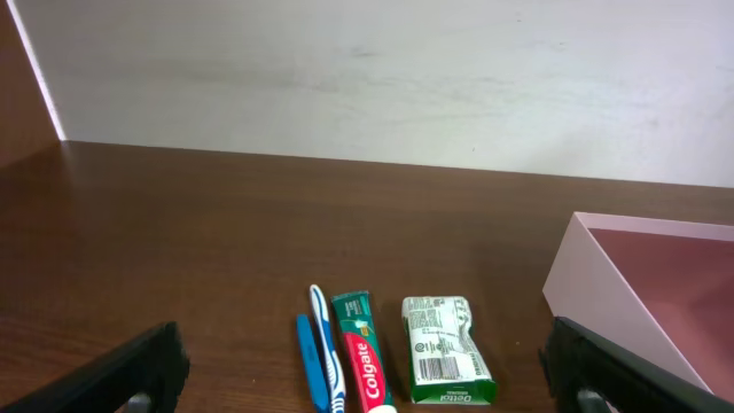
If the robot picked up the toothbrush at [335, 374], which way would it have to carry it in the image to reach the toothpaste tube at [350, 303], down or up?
up
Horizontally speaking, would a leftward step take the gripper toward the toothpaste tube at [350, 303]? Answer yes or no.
yes
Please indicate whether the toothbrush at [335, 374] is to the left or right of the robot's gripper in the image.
left
